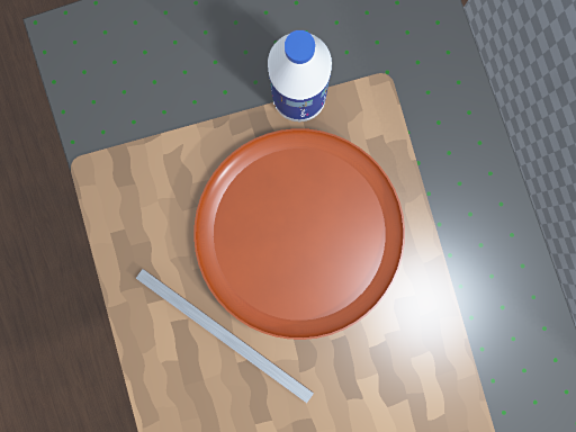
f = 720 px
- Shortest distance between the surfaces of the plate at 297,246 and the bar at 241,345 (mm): 22 millimeters
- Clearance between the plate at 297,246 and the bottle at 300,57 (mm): 13 millimeters
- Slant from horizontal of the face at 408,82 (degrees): 0°
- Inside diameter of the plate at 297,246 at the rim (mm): 252 millimeters
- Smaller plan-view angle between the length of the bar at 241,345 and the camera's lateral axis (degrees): 36°
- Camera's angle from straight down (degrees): 4°
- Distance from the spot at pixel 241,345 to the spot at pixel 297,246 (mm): 139 millimeters
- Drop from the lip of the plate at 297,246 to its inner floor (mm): 17 millimeters
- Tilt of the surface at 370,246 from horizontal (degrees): 0°
